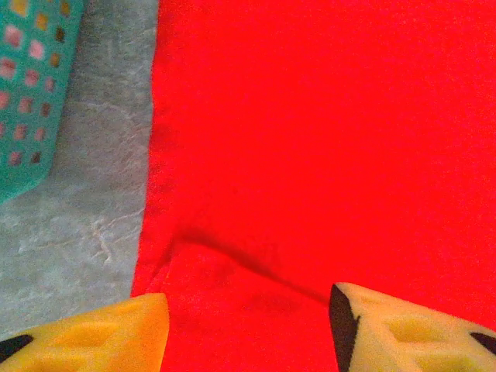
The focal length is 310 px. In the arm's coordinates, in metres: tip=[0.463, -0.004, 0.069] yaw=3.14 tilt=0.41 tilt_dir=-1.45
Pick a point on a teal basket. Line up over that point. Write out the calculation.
Teal basket: pixel (39, 29)
Going straight down, the gripper lands at: (255, 254)
Offset right in the picture: about -0.077 m
Offset up in the picture: about 0.094 m
Picture right, in the arm's axes = (cos(yaw), sin(yaw)) = (cos(3.14), sin(3.14)) = (-1.000, 0.002)
Picture up, in the arm's axes = (-sin(yaw), cos(yaw)) = (-0.002, -1.000)
Move = offset right * picture right + offset up * picture up = -0.077 * (-1.000, 0.002) + 0.094 * (-0.002, -1.000) = (0.077, -0.094) m
New position = tip + move = (0.463, -0.004) + (0.077, -0.094) = (0.540, -0.098) m
Length of the move = sqrt(0.077^2 + (-0.094)^2) = 0.122 m
Lined up to begin with (within 0.02 m)? 0.122 >= 0.02, so no
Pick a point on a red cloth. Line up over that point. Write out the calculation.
Red cloth: pixel (322, 142)
Going straight down, the gripper lands at: (255, 254)
Offset right in the picture: about 0.032 m
Offset up in the picture: about 0.052 m
Picture right, in the arm's axes = (cos(yaw), sin(yaw)) = (cos(3.14), sin(3.14)) = (-1.000, 0.002)
Picture up, in the arm's axes = (-sin(yaw), cos(yaw)) = (-0.002, -1.000)
Move = offset right * picture right + offset up * picture up = 0.032 * (-1.000, 0.002) + 0.052 * (-0.002, -1.000) = (-0.032, -0.052) m
New position = tip + move = (0.463, -0.004) + (-0.032, -0.052) = (0.431, -0.056) m
Length of the move = sqrt((-0.032)^2 + (-0.052)^2) = 0.061 m
Lined up to begin with (within 0.02 m)? 0.061 >= 0.02, so no
